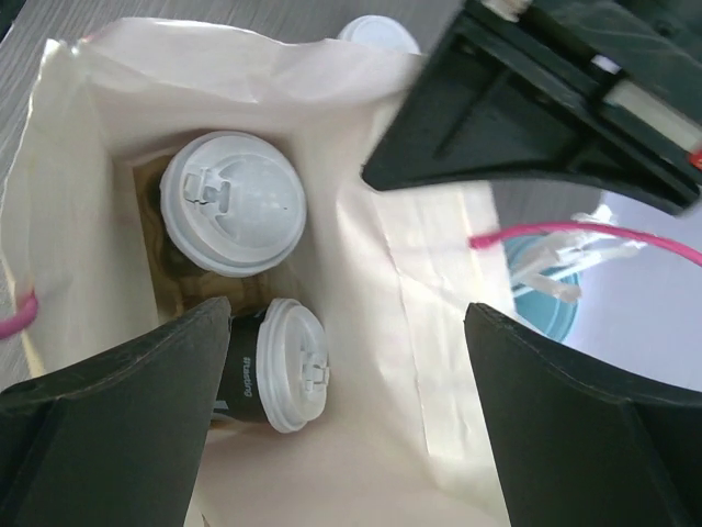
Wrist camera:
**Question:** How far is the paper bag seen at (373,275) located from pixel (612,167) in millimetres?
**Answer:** The Euclidean distance from the paper bag seen at (373,275) to pixel (612,167) measures 117 millimetres.

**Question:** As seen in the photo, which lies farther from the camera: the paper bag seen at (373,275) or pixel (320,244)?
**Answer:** Of the paper bag seen at (373,275) and pixel (320,244), the camera is farther from pixel (320,244).

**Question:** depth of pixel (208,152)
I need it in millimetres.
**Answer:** From the viewpoint of this photo, pixel (208,152) is 246 millimetres away.

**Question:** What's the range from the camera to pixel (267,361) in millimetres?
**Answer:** Seen from the camera, pixel (267,361) lies at a depth of 254 millimetres.

